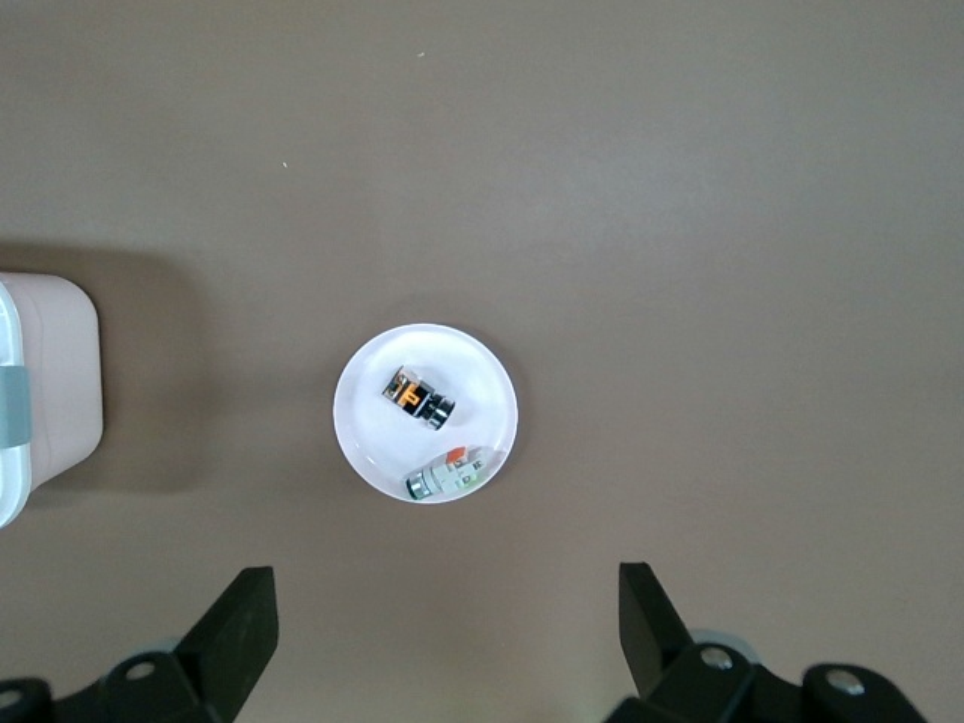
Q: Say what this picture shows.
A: A round white dish holding two small bottle-like items sits on a plain grey-brown surface, with part of a pale container at the left and black gripper fingers at the bottom.
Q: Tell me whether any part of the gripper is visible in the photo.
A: Yes, two black gripper fingers are visible along the bottom edge.
Q: Check whether the small white plate seen at (369, 454) lies right of the TCP.
A: No.
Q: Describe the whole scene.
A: The camera looks down on a smooth grey-brown surface with a round white dish near the middle, holding one small black-and-orange item and one small clear and white item with an orange patch. At the left edge, a pale container with a blue-grey clasp is partly in view and casts a soft shadow. Two black gripper fingers reach in from the bottom corners.
